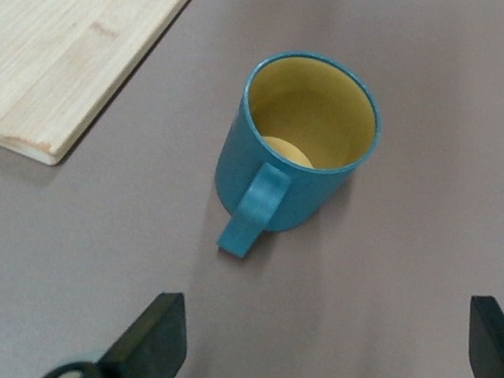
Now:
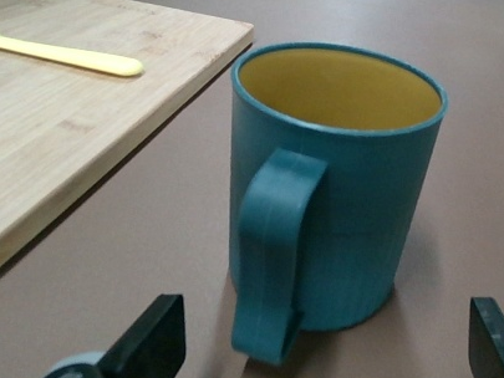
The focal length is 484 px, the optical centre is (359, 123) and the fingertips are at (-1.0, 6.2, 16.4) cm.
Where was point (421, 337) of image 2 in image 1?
[326, 242]
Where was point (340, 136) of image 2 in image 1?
[303, 170]
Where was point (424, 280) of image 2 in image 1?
[338, 202]
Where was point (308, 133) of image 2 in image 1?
[284, 163]
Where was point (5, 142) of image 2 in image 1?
[53, 42]
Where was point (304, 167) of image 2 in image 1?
[279, 180]
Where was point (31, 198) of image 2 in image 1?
[83, 106]
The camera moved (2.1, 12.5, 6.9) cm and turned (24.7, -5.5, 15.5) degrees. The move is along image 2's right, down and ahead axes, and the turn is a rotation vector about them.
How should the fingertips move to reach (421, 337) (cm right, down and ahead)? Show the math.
Same point in image 1: (326, 242)
Lens distortion: small
With the camera's turn undone = (326, 242) rotated by (-24.7, 5.5, -15.5) degrees = (445, 505)
Disparity in y = 505 - 337 = 168 px
Pixels from centre = 505 - 123 = 382 px
Depth = (focal length * move down - pixels from centre * move ahead) / disparity = (484 * 12.5 - 382 * 6.9) / 168 = (6050 - 2635.8) / 168 = 3414.2 / 168 = 20.3 cm
Right of the camera = (x - centre x) * depth / focal length = (421 - 359) * 20.3 / 484 = 2.6 cm
Down from the camera = (y - centre y) * depth / focal length = (337 - 123) * 20.3 / 484 = 9.0 cm
Offset = (right, down, depth) - fingertips = (2.6, 9.0, 20.3) - (-1.0, 6.2, 16.4) = (3.6, 2.8, 3.9) cm
Would closing now pinch that exact spot? no
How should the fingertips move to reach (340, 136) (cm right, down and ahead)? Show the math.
Same point in image 1: (303, 170)
Lens distortion: small
With the camera's turn undone = (303, 170) rotated by (-24.7, 5.5, -15.5) degrees = (393, 411)
Disparity in y = 411 - 136 = 275 px
Pixels from centre = 411 - 123 = 288 px
Depth = (focal length * move down - pixels from centre * move ahead) / disparity = (484 * 12.5 - 288 * 6.9) / 275 = (6050 - 1987.2) / 275 = 4062.8 / 275 = 14.8 cm
Right of the camera = (x - centre x) * depth / focal length = (340 - 359) * 14.8 / 484 = -0.6 cm
Down from the camera = (y - centre y) * depth / focal length = (136 - 123) * 14.8 / 484 = 0.4 cm
Offset = (right, down, depth) - fingertips = (-0.6, 0.4, 14.8) - (-1.0, 6.2, 16.4) = (0.4, -5.8, -1.6) cm
Would closing now pinch that exact spot? no
